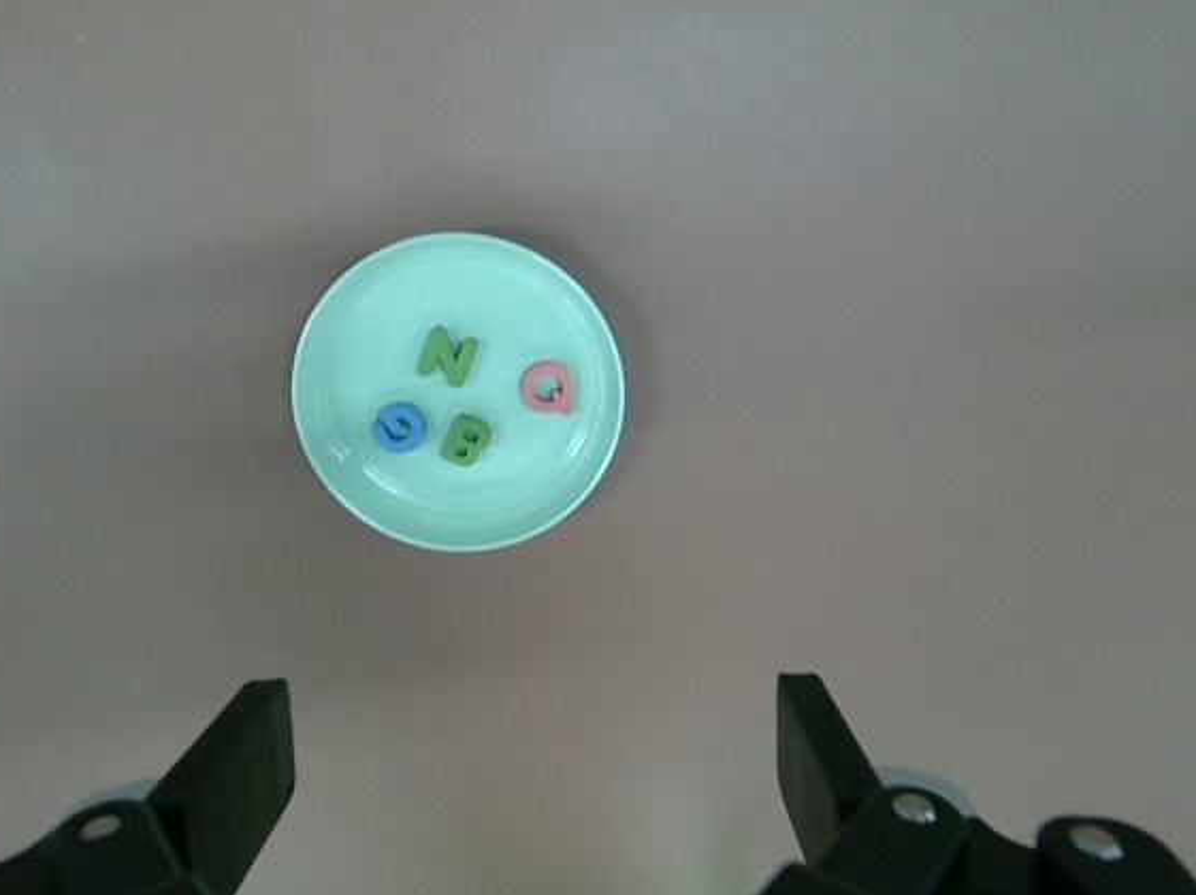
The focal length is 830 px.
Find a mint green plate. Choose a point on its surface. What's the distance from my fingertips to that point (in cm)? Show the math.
Where the fingertips would meet: pixel (534, 691), depth ≈ 16.4 cm
Mint green plate: pixel (444, 493), depth ≈ 53.2 cm
Forward = object depth − fingertip depth = 53.2 − 16.4 = 36.8 cm
Right of the fingertips ≈ -8.2 cm
Down from the fingertips ≈ 0.6 cm
Total distance = √(forward² + right² + down²) = √(36.8² + (-8.2)² + 0.6²) = 37.7 cm
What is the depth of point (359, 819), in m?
0.605
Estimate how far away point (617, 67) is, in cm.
47.2
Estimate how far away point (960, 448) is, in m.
0.544
